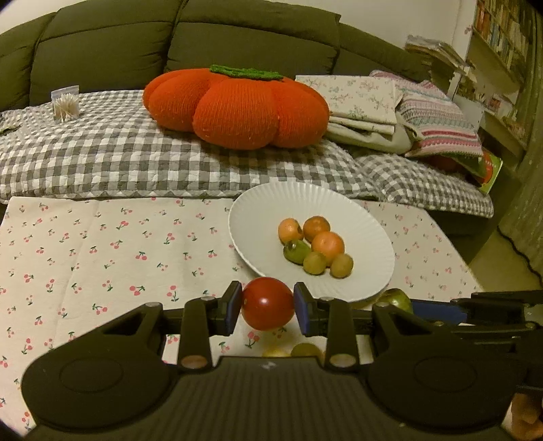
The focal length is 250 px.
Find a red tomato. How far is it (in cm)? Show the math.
Position in the image: (267, 307)
Edge pixels: (268, 277), (268, 330)
Apparent size = 330 - 277 = 53 px
Physical size ~ 3.3 cm
Distance from the camera = focal length * physical size / apparent size = 250 * 3.3 / 53 = 15.6 cm
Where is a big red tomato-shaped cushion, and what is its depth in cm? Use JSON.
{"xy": [237, 108], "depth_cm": 32.9}
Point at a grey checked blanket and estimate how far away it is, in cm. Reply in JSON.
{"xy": [101, 159], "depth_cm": 31.4}
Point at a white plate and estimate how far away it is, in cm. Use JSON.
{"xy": [257, 217], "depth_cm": 32.6}
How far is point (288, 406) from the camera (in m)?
0.046
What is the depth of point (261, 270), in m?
0.242
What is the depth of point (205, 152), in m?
0.375
